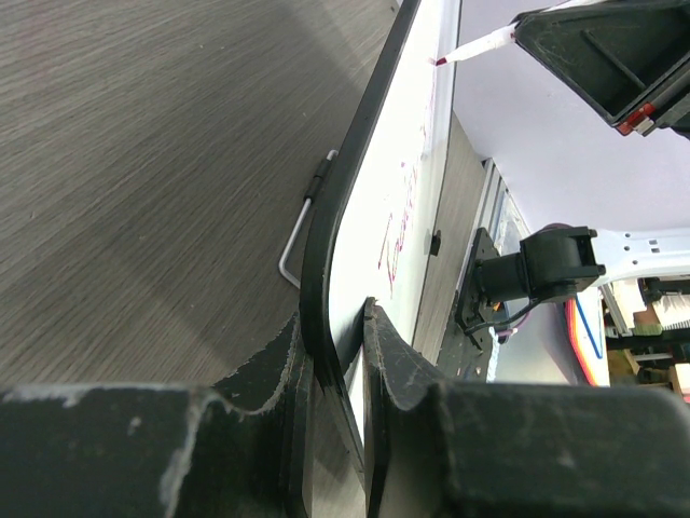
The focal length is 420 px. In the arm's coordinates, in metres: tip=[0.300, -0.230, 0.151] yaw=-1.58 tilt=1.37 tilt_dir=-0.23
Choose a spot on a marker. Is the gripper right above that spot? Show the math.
Marker: at (501, 37)
Going straight down, the gripper lands at: (157, 360)
Error right in the picture ≈ 0.087 m
Error up in the picture ≈ 0.175 m
Picture right, in the arm's axes = (cos(yaw), sin(yaw)) = (cos(-1.58), sin(-1.58)) = (-0.009, -1.000)
Picture up, in the arm's axes = (-sin(yaw), cos(yaw)) = (1.000, -0.009)
Move = error right × picture right + error up × picture up = 0.087 × (-0.009, -1.000) + 0.175 × (1.000, -0.009) = (0.174, -0.089) m
New position = tip + move = (0.300, -0.230) + (0.174, -0.089) = (0.474, -0.319) m
Length of the move = √(0.174² + (-0.089)²) = 0.195 m
Lined up (within 0.02 m)? 0.195 ≥ 0.02, so no
